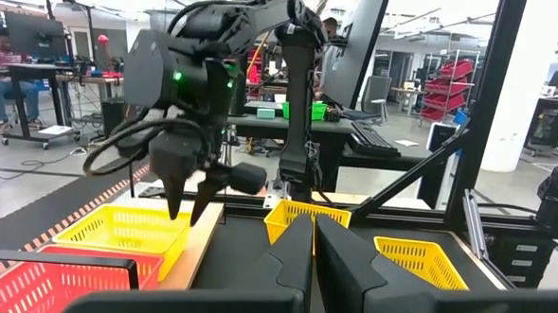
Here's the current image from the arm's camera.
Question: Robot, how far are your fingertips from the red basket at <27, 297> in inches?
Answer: 16.0

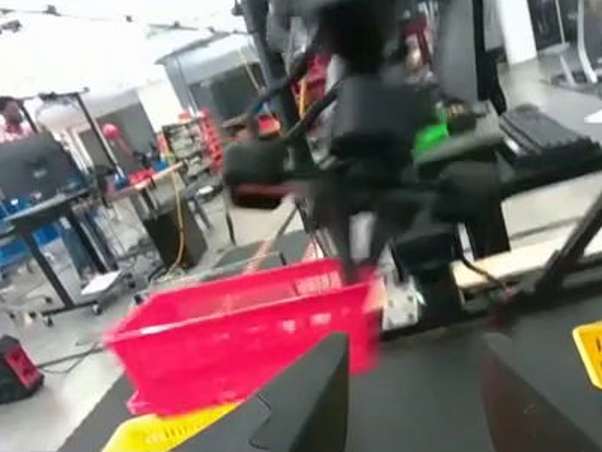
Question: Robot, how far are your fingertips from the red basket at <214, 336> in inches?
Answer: 9.3

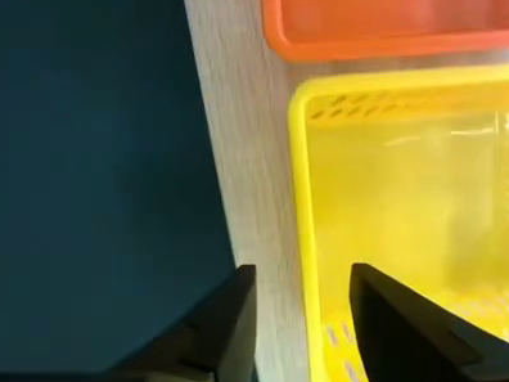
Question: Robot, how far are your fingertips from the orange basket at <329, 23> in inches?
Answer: 5.2

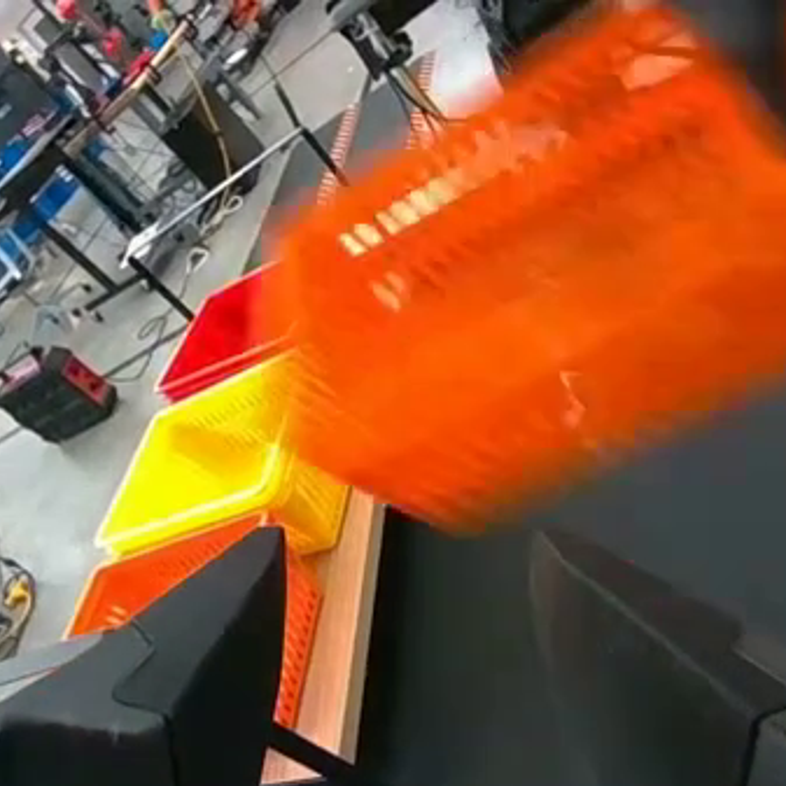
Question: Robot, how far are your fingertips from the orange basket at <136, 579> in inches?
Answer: 14.8

